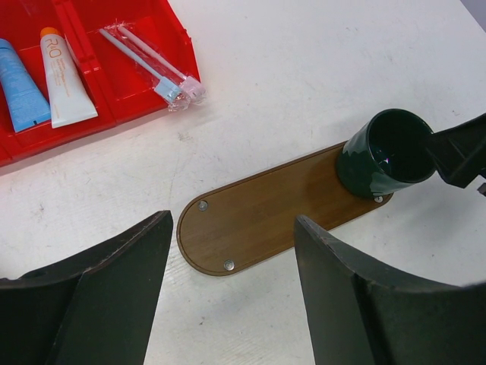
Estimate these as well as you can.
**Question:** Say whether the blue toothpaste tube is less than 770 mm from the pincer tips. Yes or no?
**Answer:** yes

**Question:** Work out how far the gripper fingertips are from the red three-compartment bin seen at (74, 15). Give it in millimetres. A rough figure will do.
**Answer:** 351

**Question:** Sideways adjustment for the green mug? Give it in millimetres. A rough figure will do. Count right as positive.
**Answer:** 142

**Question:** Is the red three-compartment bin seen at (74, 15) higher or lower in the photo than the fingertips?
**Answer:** higher

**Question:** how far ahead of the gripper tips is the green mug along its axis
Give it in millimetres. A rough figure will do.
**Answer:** 143

